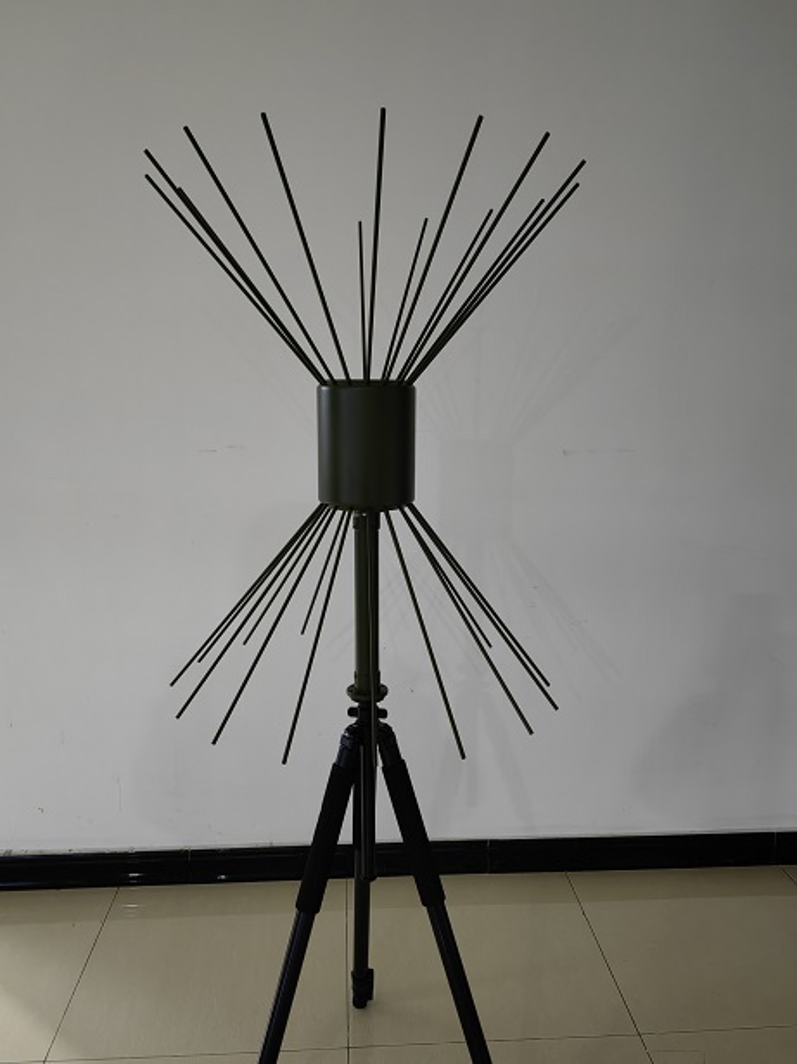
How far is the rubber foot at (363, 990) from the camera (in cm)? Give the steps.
Edges: (362, 969), (363, 1009)
Real size ≈ 8.6 cm
Size in the image = √((363 - 362)² + (1009 - 969)²) = 40 px
Focal length ≈ 830 px
Distance from the camera = focal length × real size / size in the image = 830 × 8.6 / 40 = 178.4 cm
